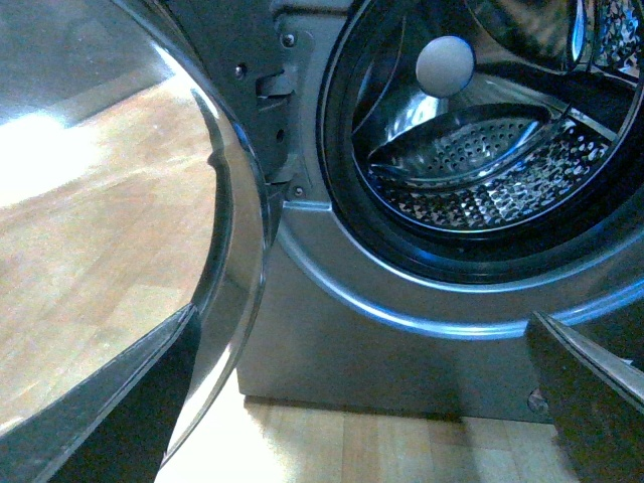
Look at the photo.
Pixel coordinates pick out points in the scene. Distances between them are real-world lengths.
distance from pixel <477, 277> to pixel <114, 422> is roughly 0.480 m
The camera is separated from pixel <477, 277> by 0.490 m.
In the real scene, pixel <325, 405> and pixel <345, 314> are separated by 0.214 m, point to point.
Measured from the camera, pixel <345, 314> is 0.520 m away.
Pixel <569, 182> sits 0.631 m from the camera.
